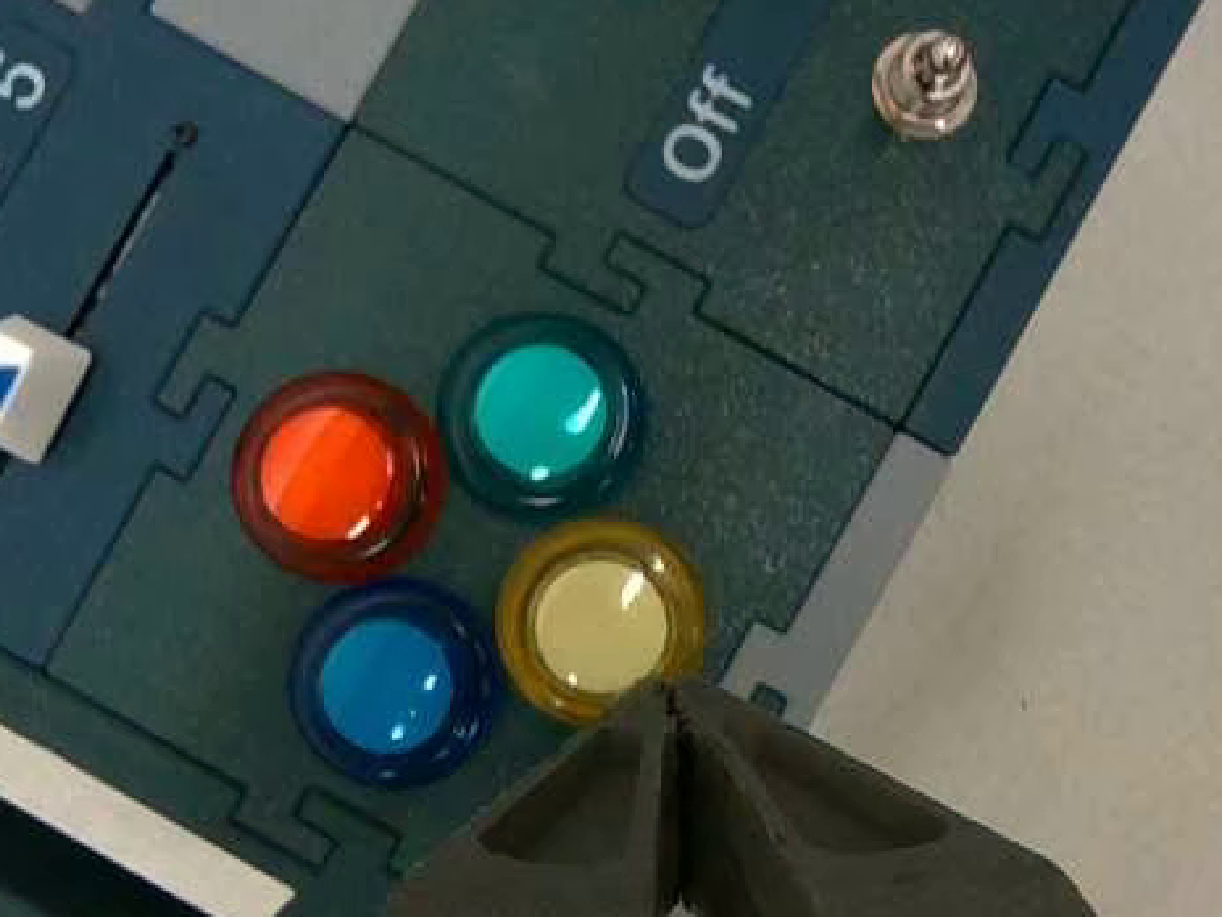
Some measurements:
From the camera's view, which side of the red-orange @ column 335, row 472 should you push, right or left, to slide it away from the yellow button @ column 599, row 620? right
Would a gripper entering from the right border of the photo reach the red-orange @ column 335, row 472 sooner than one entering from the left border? no
